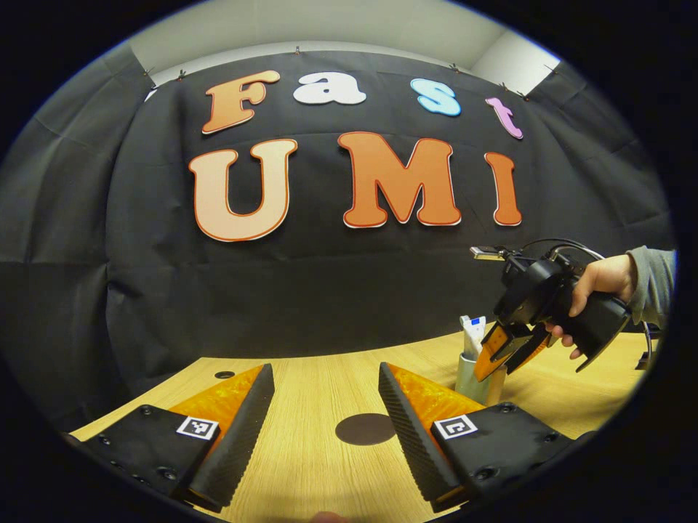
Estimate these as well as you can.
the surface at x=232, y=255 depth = 56.7 cm.
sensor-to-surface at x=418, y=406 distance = 8.5 cm.
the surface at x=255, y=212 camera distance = 55.9 cm.
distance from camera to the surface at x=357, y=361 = 57.5 cm.
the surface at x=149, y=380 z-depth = 40.2 cm.
